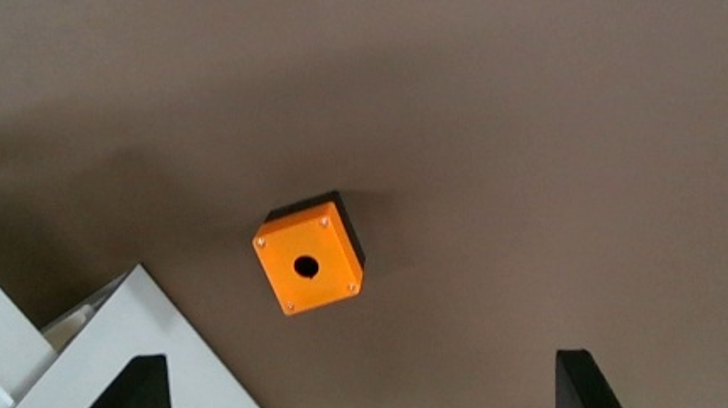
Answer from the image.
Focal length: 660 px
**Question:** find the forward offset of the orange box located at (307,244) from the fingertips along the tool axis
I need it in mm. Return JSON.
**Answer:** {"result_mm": 399}

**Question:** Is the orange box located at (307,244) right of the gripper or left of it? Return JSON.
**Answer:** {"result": "left"}

